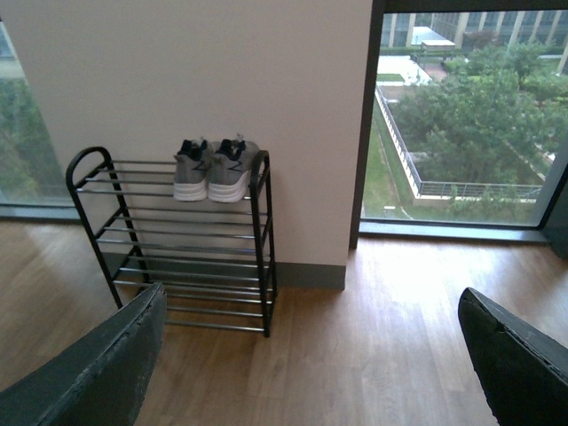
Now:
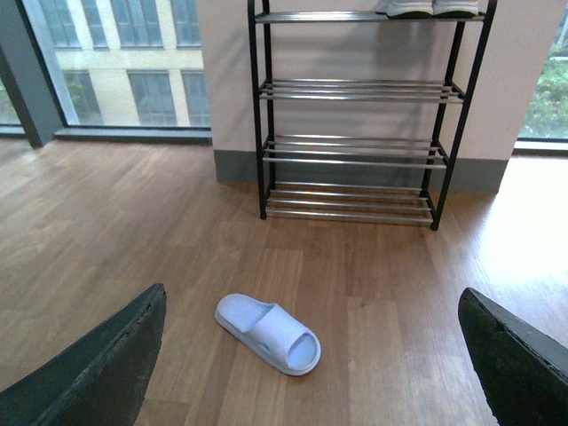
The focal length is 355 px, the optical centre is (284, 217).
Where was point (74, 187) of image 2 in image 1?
hidden
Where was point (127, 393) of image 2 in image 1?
on the gripper
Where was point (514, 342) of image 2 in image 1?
on the gripper
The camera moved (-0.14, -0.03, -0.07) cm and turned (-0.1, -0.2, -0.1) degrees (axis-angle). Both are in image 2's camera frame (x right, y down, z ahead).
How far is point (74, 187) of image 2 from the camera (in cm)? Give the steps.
Same point in image 1: hidden, so can't triangulate
Depth by eye ≈ 122.9 cm
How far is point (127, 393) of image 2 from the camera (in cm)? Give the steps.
Same point in image 1: it moves with the camera, so can't triangulate
Depth by eye ≈ 7.9 cm
